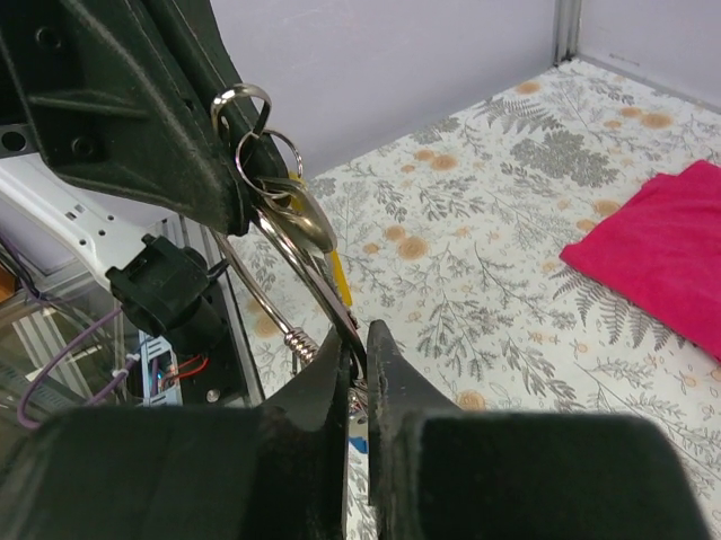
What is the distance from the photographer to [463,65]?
79.3 cm

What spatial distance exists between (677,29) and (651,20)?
1.84 inches

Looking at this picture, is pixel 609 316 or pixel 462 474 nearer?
pixel 462 474

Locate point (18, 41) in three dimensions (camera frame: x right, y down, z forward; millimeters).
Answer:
(-92, -62, 120)

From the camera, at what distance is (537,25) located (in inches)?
31.33

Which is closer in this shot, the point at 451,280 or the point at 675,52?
the point at 451,280

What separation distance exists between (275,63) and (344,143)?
18.5 centimetres

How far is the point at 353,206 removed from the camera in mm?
652

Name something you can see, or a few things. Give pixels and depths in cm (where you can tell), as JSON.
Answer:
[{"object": "small rings", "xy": [242, 103]}, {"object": "silver key", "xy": [306, 224], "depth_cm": 10.8}]

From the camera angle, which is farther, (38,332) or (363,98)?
(363,98)

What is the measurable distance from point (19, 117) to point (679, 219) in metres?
0.562

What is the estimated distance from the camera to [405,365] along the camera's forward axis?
0.102 meters

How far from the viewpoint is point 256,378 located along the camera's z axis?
19.38 inches

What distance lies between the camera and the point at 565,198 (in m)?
0.560

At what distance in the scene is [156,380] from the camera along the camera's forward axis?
0.523 metres

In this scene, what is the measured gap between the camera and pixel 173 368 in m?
0.528

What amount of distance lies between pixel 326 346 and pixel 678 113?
726 mm

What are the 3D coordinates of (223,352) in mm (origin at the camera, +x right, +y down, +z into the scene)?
(-158, 96, 512)
